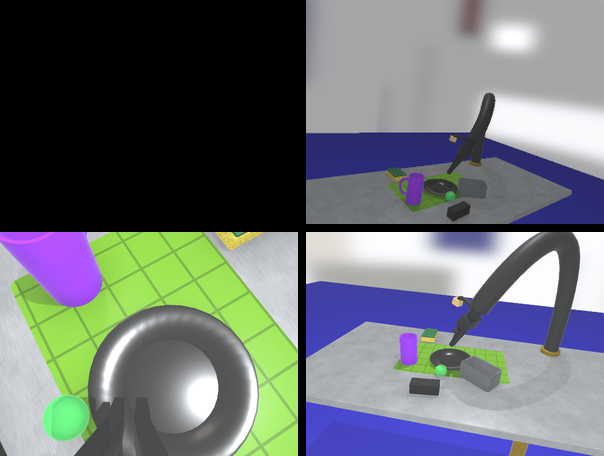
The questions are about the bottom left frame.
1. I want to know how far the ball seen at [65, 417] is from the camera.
198mm.
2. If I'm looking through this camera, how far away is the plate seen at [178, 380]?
241mm.
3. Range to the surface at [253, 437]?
229mm.
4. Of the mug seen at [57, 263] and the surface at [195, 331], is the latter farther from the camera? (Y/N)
Y.
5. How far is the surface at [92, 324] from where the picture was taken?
264mm.
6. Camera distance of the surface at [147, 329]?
250mm.
